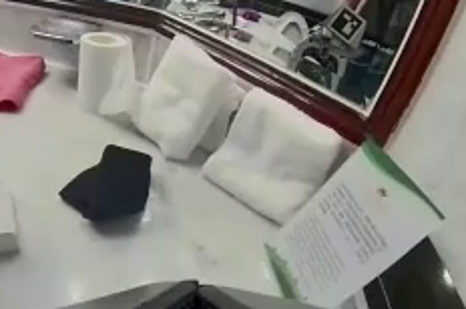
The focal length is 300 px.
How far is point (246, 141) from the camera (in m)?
0.350
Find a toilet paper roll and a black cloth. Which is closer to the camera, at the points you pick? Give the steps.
Toilet paper roll: at (105, 75), depth ≈ 39.4 cm
Black cloth: at (109, 191), depth ≈ 26.0 cm
Comparison: 26.0 < 39.4
Closer: black cloth
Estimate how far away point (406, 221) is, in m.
0.178
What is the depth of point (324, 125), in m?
0.320
